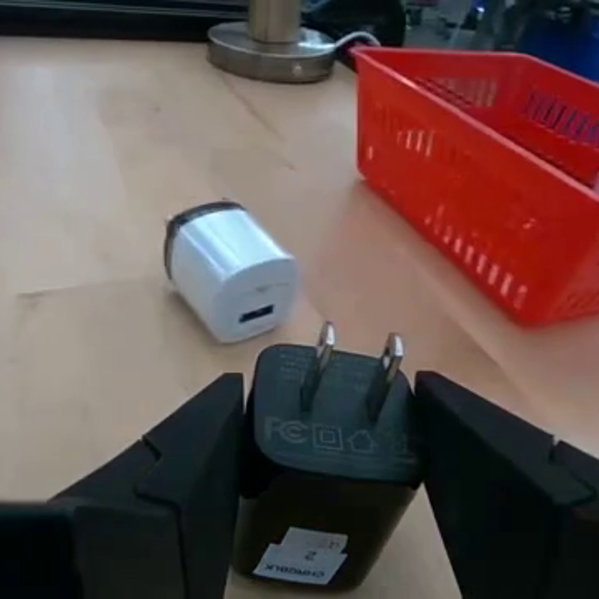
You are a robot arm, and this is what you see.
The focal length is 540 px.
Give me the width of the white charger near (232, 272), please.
around 4.6 cm
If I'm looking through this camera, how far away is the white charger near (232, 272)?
around 15.0 cm
